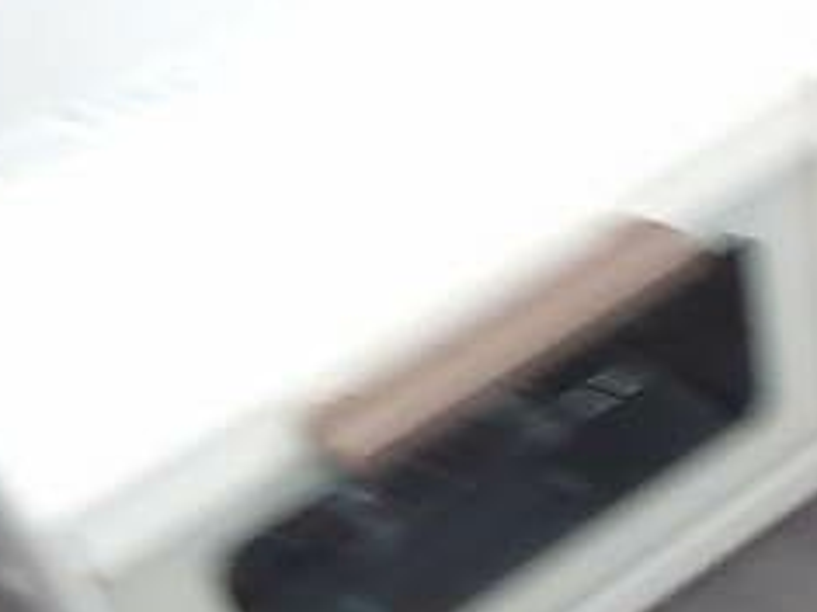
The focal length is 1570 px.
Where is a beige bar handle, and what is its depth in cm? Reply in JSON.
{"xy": [398, 408], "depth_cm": 45.5}
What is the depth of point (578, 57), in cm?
55.4
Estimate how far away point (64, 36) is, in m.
0.778
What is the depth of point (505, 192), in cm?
50.1
